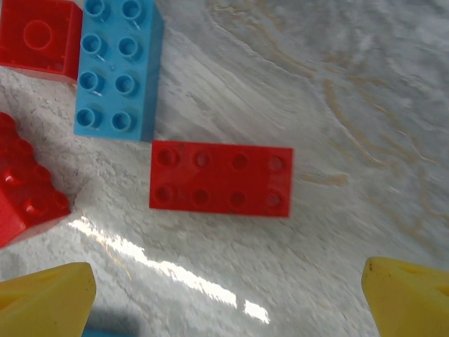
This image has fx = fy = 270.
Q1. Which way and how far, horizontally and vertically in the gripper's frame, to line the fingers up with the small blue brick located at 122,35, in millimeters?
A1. 47 millimeters left, 74 millimeters up

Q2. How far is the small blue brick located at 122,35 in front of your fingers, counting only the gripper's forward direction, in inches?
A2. approx. 2.6 inches

